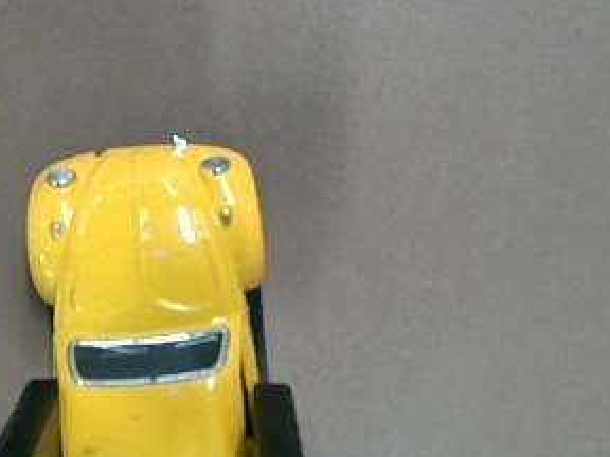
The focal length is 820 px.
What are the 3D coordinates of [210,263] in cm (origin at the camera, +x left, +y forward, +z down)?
(1.7, 14.7, 0.6)

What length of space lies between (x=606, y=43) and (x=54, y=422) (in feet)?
0.452

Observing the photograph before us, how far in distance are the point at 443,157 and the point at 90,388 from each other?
89mm

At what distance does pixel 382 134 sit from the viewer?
179mm

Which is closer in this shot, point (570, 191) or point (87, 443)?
point (87, 443)

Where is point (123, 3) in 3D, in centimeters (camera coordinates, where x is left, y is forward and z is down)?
(3.9, 16.9, -4.8)

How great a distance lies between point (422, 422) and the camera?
189mm

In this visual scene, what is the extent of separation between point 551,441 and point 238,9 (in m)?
0.117

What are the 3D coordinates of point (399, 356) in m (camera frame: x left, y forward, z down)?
(-0.020, 0.187, 0.027)

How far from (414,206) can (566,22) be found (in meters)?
0.052

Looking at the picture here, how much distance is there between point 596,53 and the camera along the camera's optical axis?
182 mm

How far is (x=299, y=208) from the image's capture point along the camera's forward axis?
17.9 centimetres

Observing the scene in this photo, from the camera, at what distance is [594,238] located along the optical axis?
18.7cm

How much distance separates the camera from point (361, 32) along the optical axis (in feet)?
0.575

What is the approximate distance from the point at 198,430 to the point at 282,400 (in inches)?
0.67

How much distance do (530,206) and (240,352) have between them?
75 millimetres

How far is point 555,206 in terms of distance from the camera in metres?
0.186

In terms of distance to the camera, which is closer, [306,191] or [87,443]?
[87,443]

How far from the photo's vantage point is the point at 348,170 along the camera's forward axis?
0.179 m

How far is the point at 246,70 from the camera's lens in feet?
0.570

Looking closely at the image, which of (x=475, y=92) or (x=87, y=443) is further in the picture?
(x=475, y=92)
